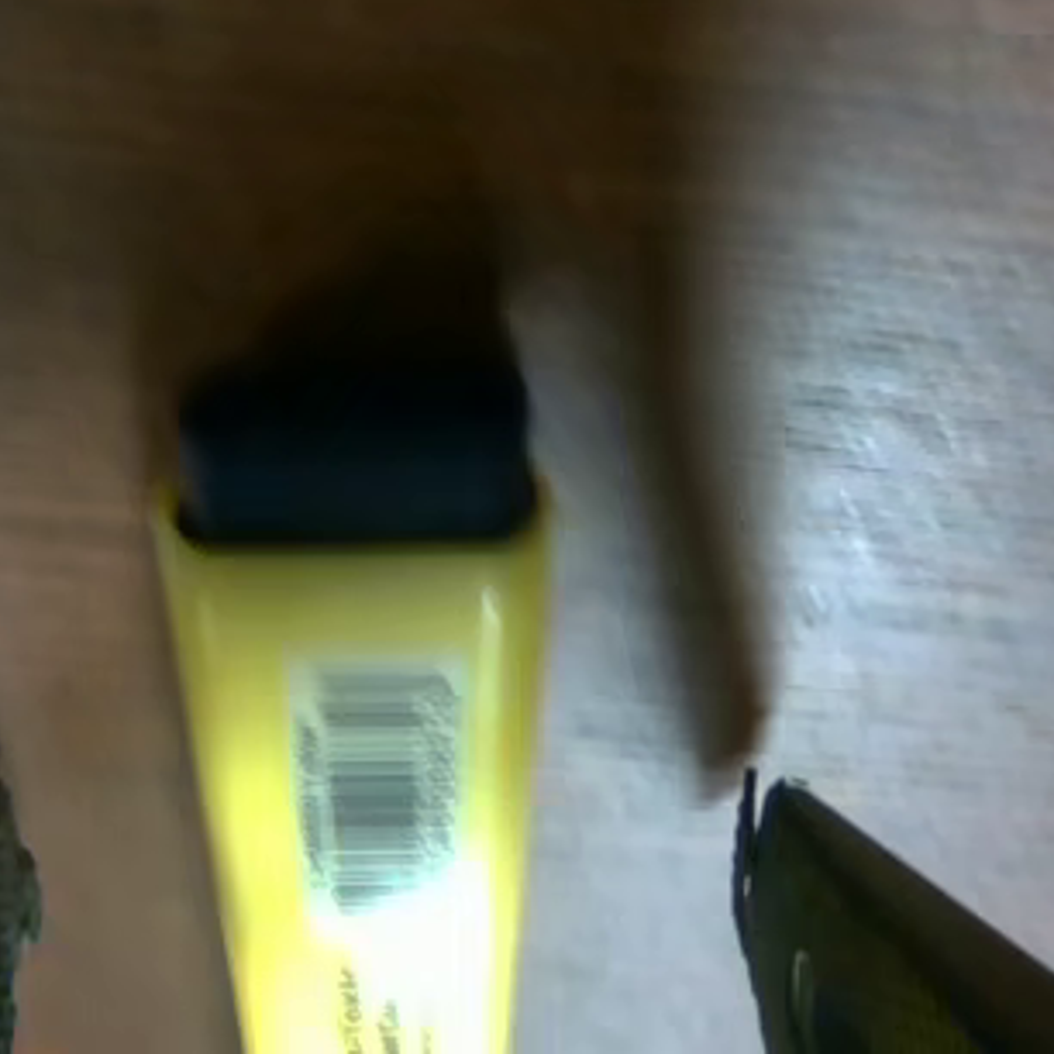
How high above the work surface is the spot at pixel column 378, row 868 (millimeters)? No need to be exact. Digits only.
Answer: 15
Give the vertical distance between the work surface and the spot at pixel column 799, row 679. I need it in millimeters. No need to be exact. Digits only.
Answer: 0
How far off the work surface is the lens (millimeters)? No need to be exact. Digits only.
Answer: 68
